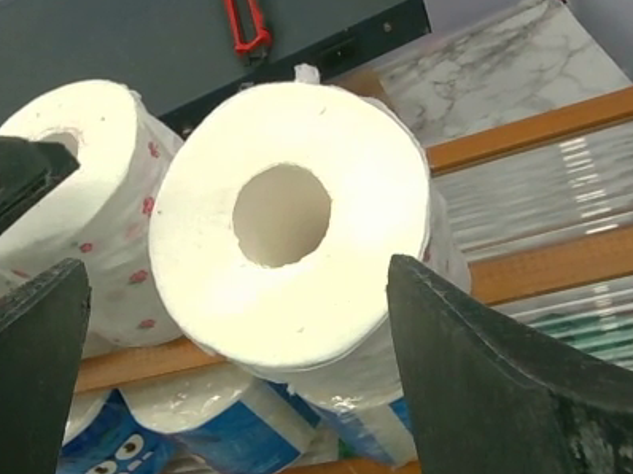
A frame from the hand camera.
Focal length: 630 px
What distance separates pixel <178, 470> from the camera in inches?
18.4
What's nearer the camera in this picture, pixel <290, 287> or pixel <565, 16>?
pixel <290, 287>
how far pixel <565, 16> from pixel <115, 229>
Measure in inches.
27.4
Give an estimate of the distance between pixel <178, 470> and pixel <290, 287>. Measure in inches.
12.1
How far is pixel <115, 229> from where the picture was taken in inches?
11.0
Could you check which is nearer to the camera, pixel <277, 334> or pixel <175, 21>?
pixel <277, 334>
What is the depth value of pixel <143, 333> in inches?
13.5
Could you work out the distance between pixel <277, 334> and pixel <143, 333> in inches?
6.1
